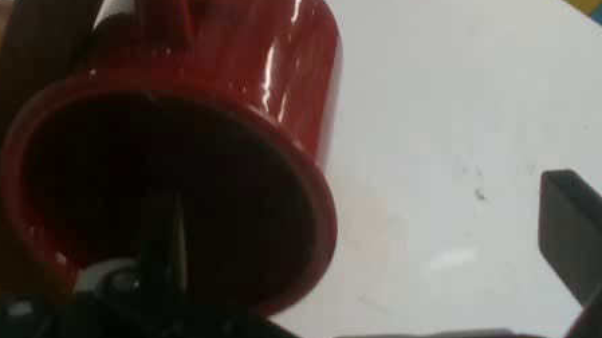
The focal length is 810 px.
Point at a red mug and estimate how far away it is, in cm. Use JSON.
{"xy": [199, 94], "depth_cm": 20.9}
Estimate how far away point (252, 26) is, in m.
0.235
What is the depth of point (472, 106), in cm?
46.6
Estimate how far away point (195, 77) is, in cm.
21.1
